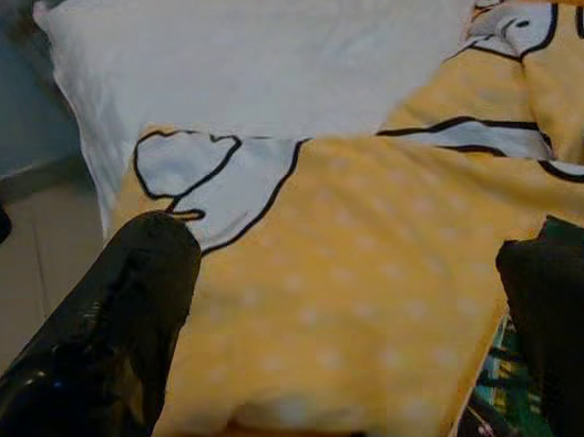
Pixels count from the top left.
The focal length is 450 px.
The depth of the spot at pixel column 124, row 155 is 51 centimetres.
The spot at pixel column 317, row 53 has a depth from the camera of 58 centimetres.
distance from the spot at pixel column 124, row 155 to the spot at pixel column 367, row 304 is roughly 38 centimetres
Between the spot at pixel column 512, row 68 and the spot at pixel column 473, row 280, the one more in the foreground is the spot at pixel column 473, row 280.
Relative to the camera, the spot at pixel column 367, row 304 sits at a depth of 23 centimetres.
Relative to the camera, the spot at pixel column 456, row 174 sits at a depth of 28 centimetres.
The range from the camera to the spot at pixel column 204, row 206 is 34 centimetres.
